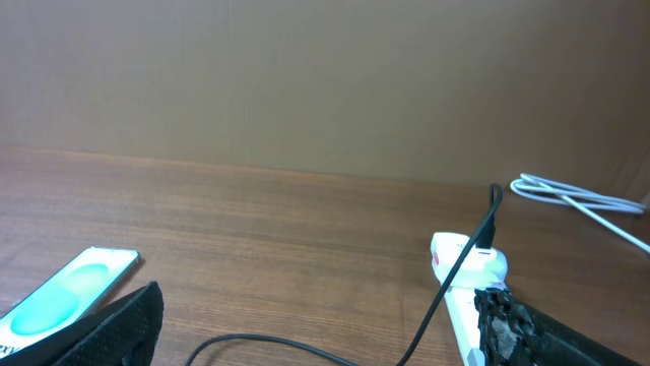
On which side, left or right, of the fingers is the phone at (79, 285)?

left

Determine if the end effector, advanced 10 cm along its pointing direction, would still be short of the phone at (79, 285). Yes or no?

yes

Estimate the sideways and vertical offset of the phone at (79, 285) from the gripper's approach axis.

25.1 cm to the left / 16.5 cm down

